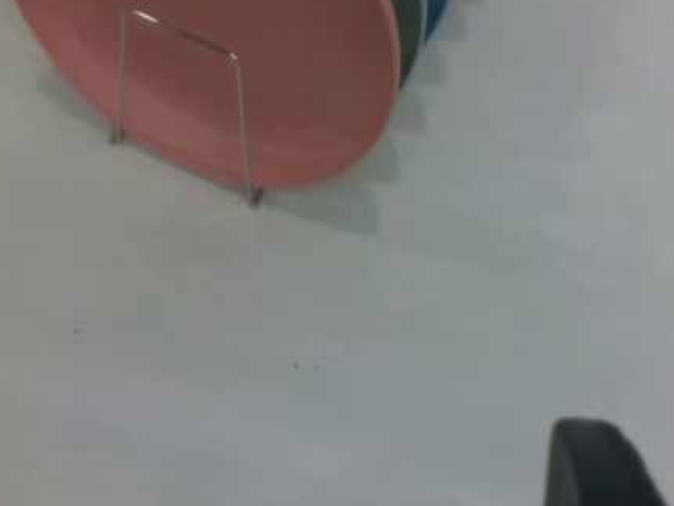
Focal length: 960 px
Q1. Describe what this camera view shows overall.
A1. A pale, mostly bare surface fills most of the view, with a few small dark specks on it. At the top, a pinkish-red plate stands upright in a thin metal wire rack, with the edges of a green and a blue one showing behind it. A blurry dark shape, probably part of the gripper, pokes in at the bottom right corner.

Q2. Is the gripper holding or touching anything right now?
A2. No, nothing that can be seen.

Q3. How far back from the lens is point (285, 106), in cm? No need to be exact. Number only.
A3. 47

Q4. Identify whichever of point (597, 81) and point (407, 271) lies farther from the camera.
A4. point (597, 81)

Q5. What's the depth to the rack at (185, 33), in cm? No need to be exact. Number only.
A5. 46

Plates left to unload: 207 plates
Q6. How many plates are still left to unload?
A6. 207 plates

